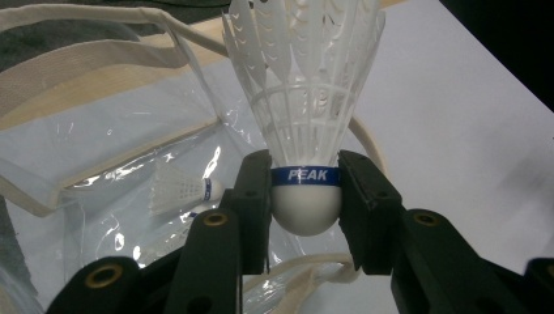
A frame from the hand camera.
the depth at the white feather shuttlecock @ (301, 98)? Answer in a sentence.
The white feather shuttlecock @ (301, 98) has a depth from the camera of 8.9 cm.
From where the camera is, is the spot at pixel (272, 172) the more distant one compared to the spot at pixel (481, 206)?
No
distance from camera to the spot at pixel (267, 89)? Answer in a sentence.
The spot at pixel (267, 89) sits 9.1 cm from the camera.
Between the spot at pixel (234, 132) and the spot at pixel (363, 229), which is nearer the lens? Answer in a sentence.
In the comparison between the spot at pixel (363, 229) and the spot at pixel (234, 132), the closer to the camera is the spot at pixel (363, 229).
